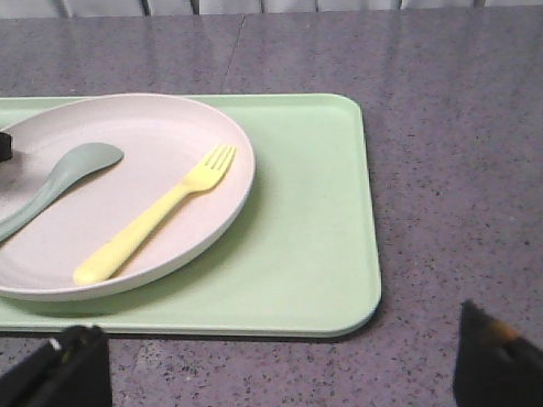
### Along the viewing direction, how far away is the plate near 161,136?
1: 68.1 centimeters 2: 30.5 centimeters 3: 20.4 centimeters 4: 45.6 centimeters
4

### Report the point-to-point distance between the spot at 96,260 and the plate near 161,136.
1: 69.6 centimeters 2: 14.5 centimeters 3: 31.8 centimeters 4: 152.6 centimeters
2

### depth from camera for the spot at 471,209
1: 69.3 centimeters 2: 38.4 centimeters
2

### Measure how far the spot at 380,92 and the spot at 189,294 are from each other.
1: 28.8 centimeters 2: 18.2 centimeters
1

### Which is further into the scene, the spot at 511,158 or the spot at 453,289?
1: the spot at 453,289 2: the spot at 511,158
2

### How much distance separates the camera from the spot at 265,239?
1: 63.4 centimeters 2: 36.8 centimeters
2

